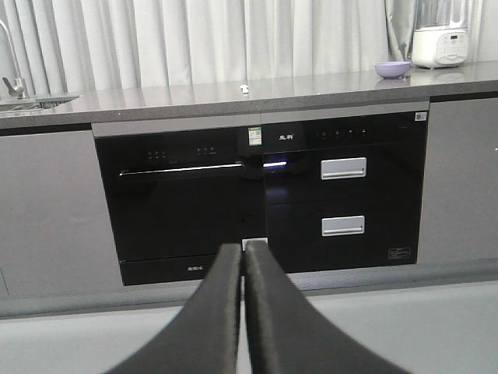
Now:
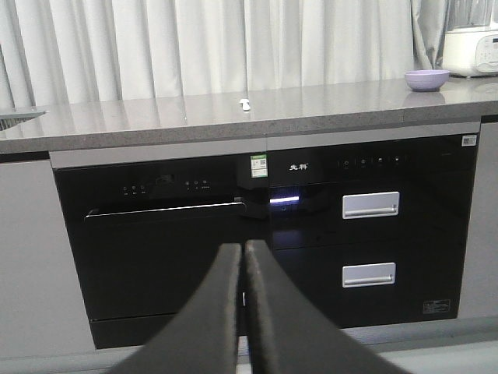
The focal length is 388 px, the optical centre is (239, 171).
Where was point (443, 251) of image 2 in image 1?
[402, 207]
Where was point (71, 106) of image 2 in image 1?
[97, 92]
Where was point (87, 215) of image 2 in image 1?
[120, 173]
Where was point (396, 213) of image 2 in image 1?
[364, 175]
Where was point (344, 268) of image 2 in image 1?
[323, 220]
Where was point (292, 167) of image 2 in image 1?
[281, 137]
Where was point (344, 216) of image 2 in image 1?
[322, 178]
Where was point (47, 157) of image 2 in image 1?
[90, 128]
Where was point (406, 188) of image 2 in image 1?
[372, 155]
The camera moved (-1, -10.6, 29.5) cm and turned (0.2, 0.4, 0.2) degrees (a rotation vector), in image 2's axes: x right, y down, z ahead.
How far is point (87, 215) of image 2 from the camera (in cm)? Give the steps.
In image 1: (120, 173)
Lens distortion: small
Corrected for the turn = (120, 173) rotated by (-0.2, -0.4, -0.2) degrees = (117, 175)
Shift in y = 175 - 215 = -40 px
Pixels from centre = 175 - 171 = 4 px
Depth = (focal length × move down - pixels from centre × move ahead) / shift = (388 × (-10.6) - 4 × 29.5) / (-40) = (-4112.8 - 118) / (-40) = -4230.8 / (-40) = 105.8 cm
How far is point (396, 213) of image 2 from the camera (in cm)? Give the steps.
In image 1: (364, 175)
Lens distortion: small
Corrected for the turn = (364, 175) rotated by (-0.2, -0.4, -0.2) degrees = (361, 176)
Shift in y = 176 - 213 = -37 px
Pixels from centre = 176 - 171 = 5 px
Depth = (focal length × move down - pixels from centre × move ahead) / shift = (388 × (-10.6) - 5 × 29.5) / (-37) = (-4112.8 - 147.5) / (-37) = -4260.3 / (-37) = 115.1 cm
